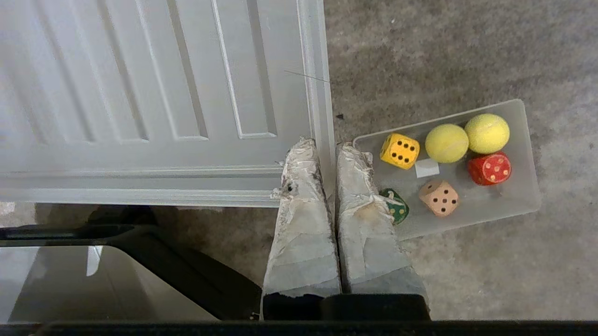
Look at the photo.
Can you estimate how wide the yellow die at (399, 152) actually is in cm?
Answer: 5.8 cm
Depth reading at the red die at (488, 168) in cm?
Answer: 49.9 cm
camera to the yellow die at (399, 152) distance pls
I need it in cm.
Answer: 50.1 cm
